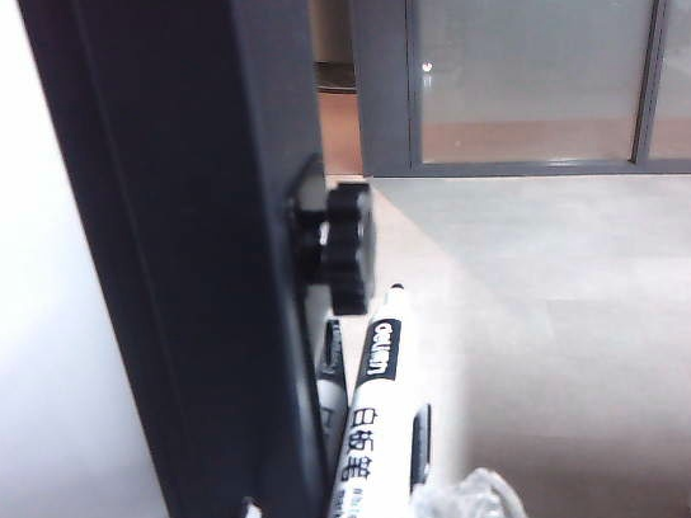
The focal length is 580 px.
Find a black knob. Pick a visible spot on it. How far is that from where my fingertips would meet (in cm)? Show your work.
Where the fingertips would meet: at (336, 506), depth ≈ 9.6 cm
Black knob: at (348, 252), depth ≈ 8.6 cm
Ahead = object depth - fingertip depth = 8.6 - 9.6 = -1.0 cm
Right of the fingertips ≈ 0.3 cm
Down from the fingertips ≈ -4.2 cm
Straight-line distance = sqrt(ahead^2 + right^2 + down^2) = sqrt((-1.0)^2 + 0.3^2 + (-4.2)^2) = 4.3 cm
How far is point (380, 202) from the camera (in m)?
2.442
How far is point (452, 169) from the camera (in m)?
2.583
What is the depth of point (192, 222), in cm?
7.8
